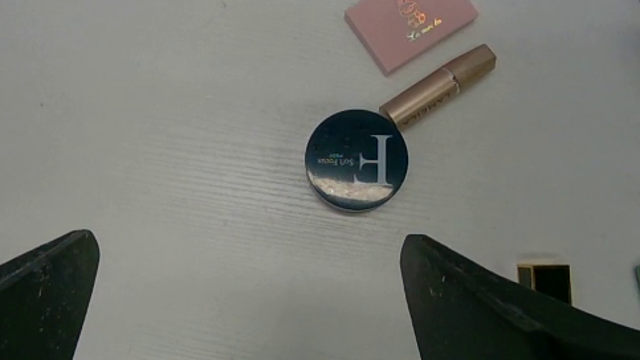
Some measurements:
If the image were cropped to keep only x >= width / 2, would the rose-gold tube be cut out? no
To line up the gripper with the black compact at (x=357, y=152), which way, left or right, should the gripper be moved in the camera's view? right
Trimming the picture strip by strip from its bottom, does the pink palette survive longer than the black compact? yes
